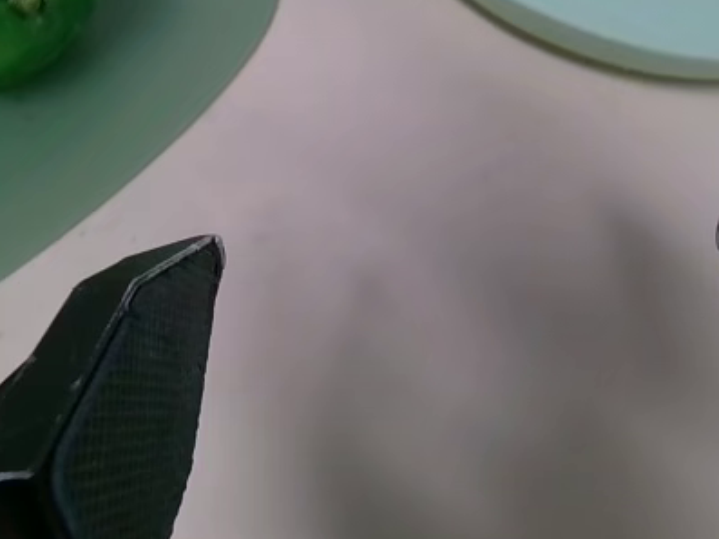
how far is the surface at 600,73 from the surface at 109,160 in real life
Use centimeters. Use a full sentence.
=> The distance from the surface at 109,160 to the surface at 600,73 is 13.3 cm.
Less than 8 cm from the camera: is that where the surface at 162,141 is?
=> nope
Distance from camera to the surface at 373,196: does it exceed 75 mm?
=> yep
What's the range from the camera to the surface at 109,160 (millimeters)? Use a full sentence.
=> From the viewpoint of this photo, the surface at 109,160 is 172 mm away.
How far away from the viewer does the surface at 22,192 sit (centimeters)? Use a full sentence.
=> The camera sees the surface at 22,192 at a depth of 16.6 cm.
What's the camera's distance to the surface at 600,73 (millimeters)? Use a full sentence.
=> In this image, the depth of the surface at 600,73 is roughly 196 mm.
